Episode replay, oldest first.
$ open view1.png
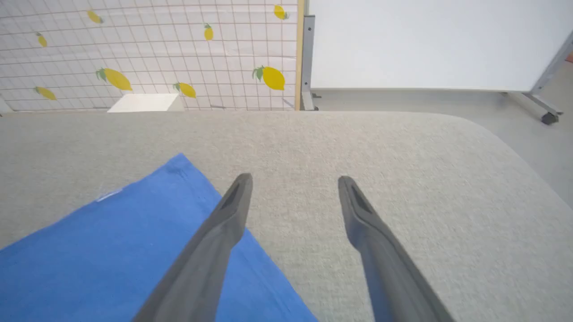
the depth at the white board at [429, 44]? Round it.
In camera coordinates, the white board at [429, 44] has a depth of 0.80 m.
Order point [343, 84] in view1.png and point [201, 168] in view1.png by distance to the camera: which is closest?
From the camera's viewpoint, the closer of point [343, 84] in view1.png and point [201, 168] in view1.png is point [201, 168] in view1.png.
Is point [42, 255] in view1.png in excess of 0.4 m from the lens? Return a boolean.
False
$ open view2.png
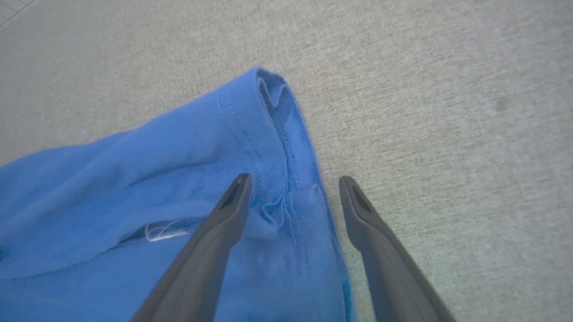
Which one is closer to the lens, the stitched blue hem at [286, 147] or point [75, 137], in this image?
Comparing the stitched blue hem at [286, 147] with point [75, 137], the nearer to the camera is the stitched blue hem at [286, 147].
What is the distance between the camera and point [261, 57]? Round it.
From the lens, point [261, 57] is about 0.13 m away.
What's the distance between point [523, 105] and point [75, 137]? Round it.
Between point [523, 105] and point [75, 137], the distance is 0.26 m.
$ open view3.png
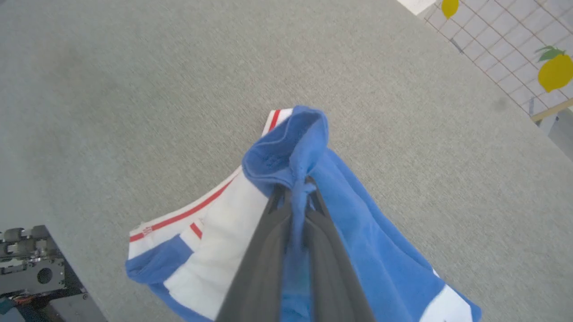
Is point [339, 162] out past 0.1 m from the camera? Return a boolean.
True
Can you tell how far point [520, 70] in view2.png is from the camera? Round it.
Looking through the camera, point [520, 70] in view2.png is about 0.10 m away.
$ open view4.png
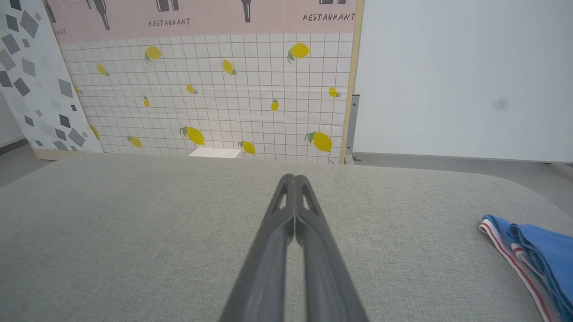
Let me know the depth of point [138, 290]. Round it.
From the lens, point [138, 290] is about 0.20 m away.
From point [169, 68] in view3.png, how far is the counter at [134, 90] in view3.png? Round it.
Measured in 3D, the distance from point [169, 68] in view3.png to the counter at [134, 90] in view3.png is 0.04 m.
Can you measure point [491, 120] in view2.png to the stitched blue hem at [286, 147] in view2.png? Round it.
The distance separating point [491, 120] in view2.png and the stitched blue hem at [286, 147] in view2.png is roughly 0.10 m.
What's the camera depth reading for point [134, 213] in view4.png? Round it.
Looking through the camera, point [134, 213] in view4.png is about 0.30 m away.
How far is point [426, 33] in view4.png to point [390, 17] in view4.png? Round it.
The segment joining point [426, 33] in view4.png and point [390, 17] in view4.png has a length of 0.14 m.
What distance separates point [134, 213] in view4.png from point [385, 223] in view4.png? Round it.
The estimated distance from point [385, 223] in view4.png to point [134, 213] in view4.png is 0.34 m.
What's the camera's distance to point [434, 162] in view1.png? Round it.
The picture puts point [434, 162] in view1.png at a depth of 0.27 m.
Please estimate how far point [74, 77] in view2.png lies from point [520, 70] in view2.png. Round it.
The 3D distance between point [74, 77] in view2.png and point [520, 70] in view2.png comes to 0.27 m.
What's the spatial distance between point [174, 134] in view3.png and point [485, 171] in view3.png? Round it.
Taking depth into account, point [174, 134] in view3.png and point [485, 171] in view3.png are 0.31 m apart.
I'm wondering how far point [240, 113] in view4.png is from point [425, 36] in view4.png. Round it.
The segment joining point [425, 36] in view4.png and point [240, 113] in view4.png has a length of 0.75 m.
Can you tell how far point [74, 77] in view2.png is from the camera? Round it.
Seen from the camera, point [74, 77] in view2.png lies at a depth of 0.16 m.
